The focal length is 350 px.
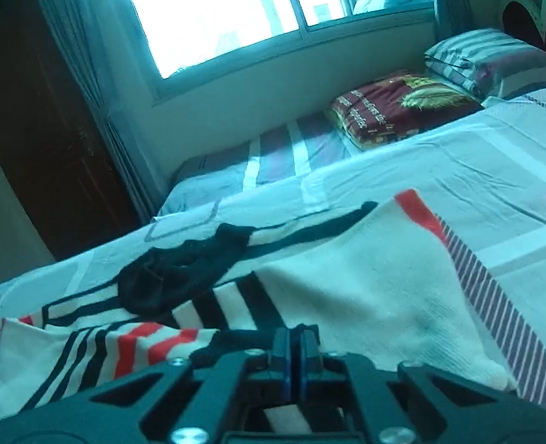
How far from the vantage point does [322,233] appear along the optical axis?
30.4 cm

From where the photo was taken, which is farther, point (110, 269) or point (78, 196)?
point (78, 196)

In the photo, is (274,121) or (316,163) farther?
(274,121)

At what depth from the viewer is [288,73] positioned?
1.684m

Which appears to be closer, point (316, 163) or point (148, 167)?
point (316, 163)

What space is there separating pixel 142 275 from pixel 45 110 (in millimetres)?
1907

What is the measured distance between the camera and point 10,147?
67.45 inches

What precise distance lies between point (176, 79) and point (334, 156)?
1.007m

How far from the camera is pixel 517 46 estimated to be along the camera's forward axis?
1050 mm

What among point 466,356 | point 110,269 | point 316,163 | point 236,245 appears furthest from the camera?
point 316,163

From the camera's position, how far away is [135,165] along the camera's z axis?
5.618ft

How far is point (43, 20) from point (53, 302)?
1884mm

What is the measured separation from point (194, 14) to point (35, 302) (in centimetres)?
173.3

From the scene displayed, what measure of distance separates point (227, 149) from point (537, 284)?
5.530 feet

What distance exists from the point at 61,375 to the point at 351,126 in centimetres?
113.3

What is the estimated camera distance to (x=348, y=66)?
1.665 meters

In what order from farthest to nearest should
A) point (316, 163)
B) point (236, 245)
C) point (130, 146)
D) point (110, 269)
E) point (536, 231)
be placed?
point (130, 146) > point (316, 163) > point (110, 269) > point (236, 245) > point (536, 231)

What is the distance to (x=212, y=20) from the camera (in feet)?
5.444

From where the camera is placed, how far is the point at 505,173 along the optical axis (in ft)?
0.947

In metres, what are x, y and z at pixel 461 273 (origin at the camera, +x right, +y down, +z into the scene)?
(0.129, 0.034, 0.215)

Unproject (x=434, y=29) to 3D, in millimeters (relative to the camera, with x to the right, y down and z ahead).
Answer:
(848, -1077, 1562)

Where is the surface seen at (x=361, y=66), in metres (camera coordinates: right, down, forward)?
(0.444, -0.823, 1.664)

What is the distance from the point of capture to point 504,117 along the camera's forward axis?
37.8cm
